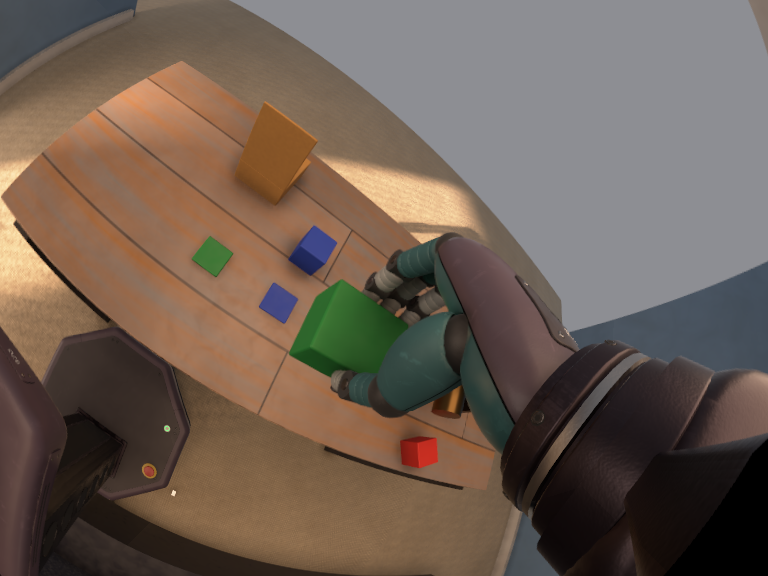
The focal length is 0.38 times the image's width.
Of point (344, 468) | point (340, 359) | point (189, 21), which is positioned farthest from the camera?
point (189, 21)

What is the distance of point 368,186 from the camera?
182.3cm

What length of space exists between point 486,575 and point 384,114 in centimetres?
390.6

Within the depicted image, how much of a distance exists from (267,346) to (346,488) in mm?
1102

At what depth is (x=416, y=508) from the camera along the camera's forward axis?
1.30m

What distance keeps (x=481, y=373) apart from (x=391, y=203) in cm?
192.0

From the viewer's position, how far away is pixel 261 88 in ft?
4.98

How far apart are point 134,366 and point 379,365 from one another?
34.24 inches

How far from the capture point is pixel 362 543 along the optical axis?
41.56 inches

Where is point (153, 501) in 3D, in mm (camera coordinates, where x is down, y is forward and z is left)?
(792, 639, 855)

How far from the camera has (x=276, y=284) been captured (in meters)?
0.45

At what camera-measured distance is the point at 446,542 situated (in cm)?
131.9

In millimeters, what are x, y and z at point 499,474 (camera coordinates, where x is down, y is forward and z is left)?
(1398, 1777, -866)

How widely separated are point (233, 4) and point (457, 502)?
4.45m

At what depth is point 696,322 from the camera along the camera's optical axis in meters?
1.35

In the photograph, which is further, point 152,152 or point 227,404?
point 227,404

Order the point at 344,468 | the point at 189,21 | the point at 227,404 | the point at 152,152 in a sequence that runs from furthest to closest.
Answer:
1. the point at 189,21
2. the point at 344,468
3. the point at 227,404
4. the point at 152,152

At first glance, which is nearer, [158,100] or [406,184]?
[158,100]

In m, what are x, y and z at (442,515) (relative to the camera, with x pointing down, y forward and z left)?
(1.371, 1.376, -0.352)

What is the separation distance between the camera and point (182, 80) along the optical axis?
421 mm

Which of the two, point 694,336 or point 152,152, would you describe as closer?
point 152,152

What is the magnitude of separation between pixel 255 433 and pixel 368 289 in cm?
111.1

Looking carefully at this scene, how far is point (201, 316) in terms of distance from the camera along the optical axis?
1.201ft
